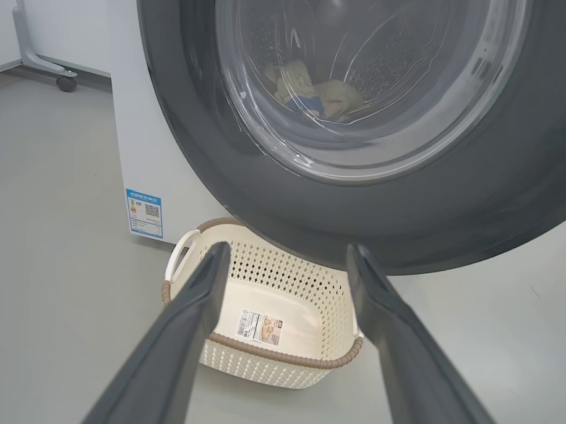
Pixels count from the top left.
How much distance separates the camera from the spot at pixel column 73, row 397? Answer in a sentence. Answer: The range from the camera to the spot at pixel column 73, row 397 is 41.0 cm.
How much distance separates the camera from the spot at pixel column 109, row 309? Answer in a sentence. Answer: The range from the camera to the spot at pixel column 109, row 309 is 51.7 cm.
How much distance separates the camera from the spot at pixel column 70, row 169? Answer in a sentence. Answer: The range from the camera to the spot at pixel column 70, row 169 is 77.1 cm.
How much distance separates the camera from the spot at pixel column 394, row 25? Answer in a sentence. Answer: The range from the camera to the spot at pixel column 394, row 25 is 36.3 cm.
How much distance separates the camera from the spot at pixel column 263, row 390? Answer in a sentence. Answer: The range from the camera to the spot at pixel column 263, row 390 is 47.0 cm.
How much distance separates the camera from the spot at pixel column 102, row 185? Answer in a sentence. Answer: The range from the camera to the spot at pixel column 102, row 185 is 75.1 cm.
